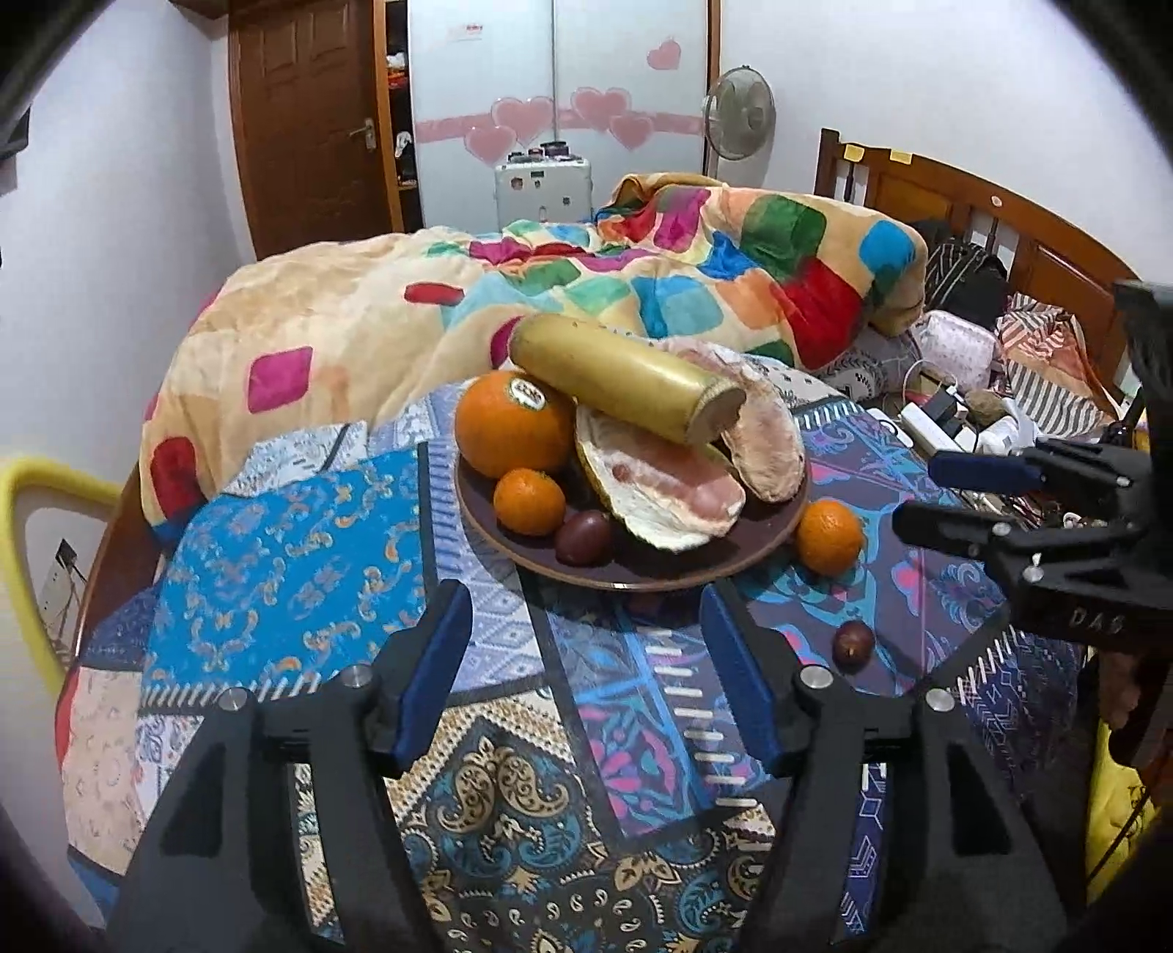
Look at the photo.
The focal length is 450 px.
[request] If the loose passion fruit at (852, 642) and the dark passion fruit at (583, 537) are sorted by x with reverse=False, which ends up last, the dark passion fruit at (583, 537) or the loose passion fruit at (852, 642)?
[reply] the loose passion fruit
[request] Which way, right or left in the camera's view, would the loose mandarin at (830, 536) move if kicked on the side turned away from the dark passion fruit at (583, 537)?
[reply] left
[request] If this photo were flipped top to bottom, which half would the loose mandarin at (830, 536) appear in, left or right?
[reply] right
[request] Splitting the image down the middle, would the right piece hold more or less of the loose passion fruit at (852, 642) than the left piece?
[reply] more
